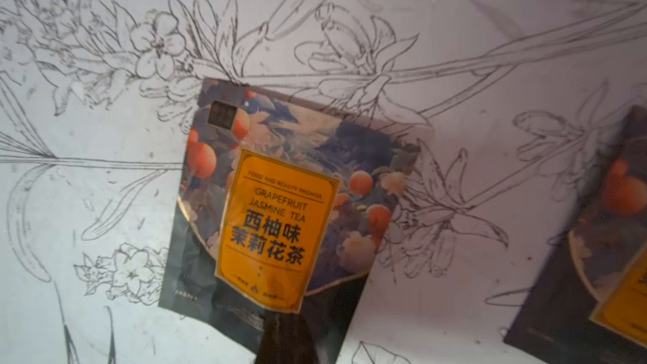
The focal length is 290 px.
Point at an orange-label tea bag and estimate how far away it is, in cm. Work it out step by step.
Position in the image: (279, 200)
Opposite edges: (250, 298), (291, 165)
Span in the image = √((291 − 250)² + (298 − 165)²) = 139 px
Physical span ≈ 5.2 cm
Depth = focal length × physical span / span in the image = 290 × 5.2 / 139 = 10.8 cm
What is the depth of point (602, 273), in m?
0.101
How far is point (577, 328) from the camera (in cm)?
10.6
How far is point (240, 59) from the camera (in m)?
0.105
